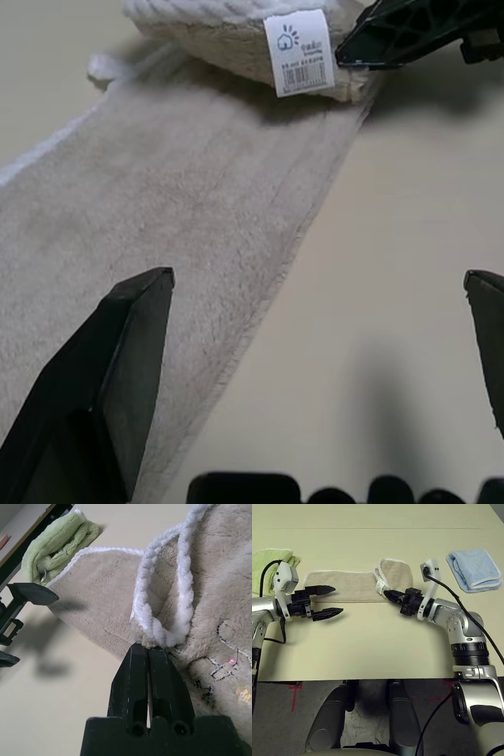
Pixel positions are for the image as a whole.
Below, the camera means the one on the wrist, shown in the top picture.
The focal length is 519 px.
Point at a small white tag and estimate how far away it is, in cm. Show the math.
Location: (297, 51)
Opposite edges: (293, 13), (309, 94)
Apparent span = √((309 − 293)² + (94 − 13)²) = 83 px
True span ≈ 3.6 cm
Distance from the camera = focal length × true span ÷ apparent span = 519 × 3.6 ÷ 83 = 22.5 cm
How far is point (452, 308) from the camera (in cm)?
19.0
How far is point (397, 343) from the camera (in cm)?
17.9
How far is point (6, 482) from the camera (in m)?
0.063
